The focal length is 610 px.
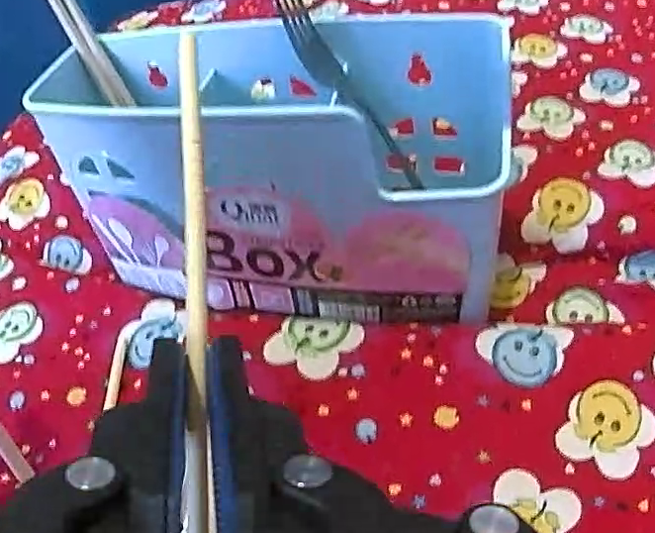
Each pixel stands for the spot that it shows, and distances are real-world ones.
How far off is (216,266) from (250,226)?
3.4 centimetres

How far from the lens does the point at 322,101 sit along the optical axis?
251 millimetres

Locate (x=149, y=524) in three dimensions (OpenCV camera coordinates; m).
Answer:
(-0.021, 0.033, 0.070)

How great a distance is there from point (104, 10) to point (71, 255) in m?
0.48

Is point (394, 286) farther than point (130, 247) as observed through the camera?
No

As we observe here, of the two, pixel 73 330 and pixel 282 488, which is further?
pixel 73 330

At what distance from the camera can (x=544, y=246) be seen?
0.921 ft

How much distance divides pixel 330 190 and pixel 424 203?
0.03 m

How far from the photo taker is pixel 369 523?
70 millimetres

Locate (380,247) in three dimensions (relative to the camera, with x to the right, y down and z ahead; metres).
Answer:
(0.020, -0.007, 0.228)

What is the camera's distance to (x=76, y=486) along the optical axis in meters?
0.07

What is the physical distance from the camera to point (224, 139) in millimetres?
201

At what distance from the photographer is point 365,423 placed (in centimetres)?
22.6

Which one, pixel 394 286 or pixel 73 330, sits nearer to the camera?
pixel 394 286

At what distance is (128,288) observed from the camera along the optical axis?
0.30 metres

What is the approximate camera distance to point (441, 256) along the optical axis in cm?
22.7

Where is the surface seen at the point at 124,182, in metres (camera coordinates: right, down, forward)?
(-0.082, -0.034, 0.234)

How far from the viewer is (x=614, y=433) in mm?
202

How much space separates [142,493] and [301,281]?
0.18 metres

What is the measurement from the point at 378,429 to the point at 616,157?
188mm

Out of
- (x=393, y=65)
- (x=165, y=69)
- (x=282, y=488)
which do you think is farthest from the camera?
(x=165, y=69)

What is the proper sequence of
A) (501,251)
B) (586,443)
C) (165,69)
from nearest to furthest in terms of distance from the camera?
(586,443) < (165,69) < (501,251)

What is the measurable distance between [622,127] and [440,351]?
6.80 inches
